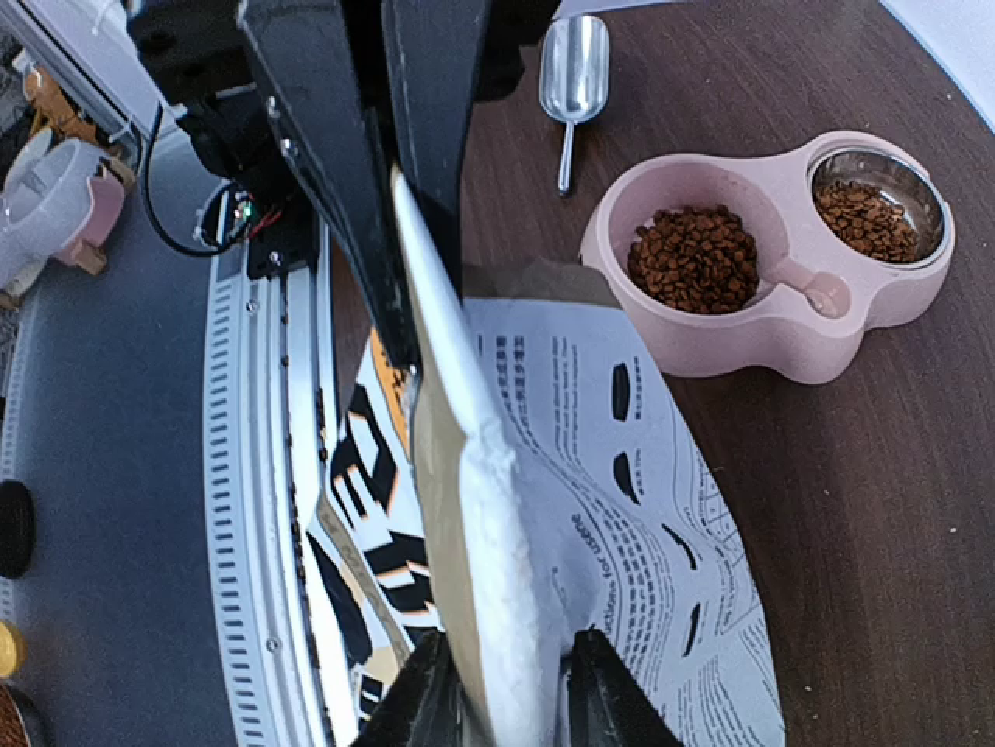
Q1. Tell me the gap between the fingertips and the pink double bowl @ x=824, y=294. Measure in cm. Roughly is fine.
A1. roughly 31 cm

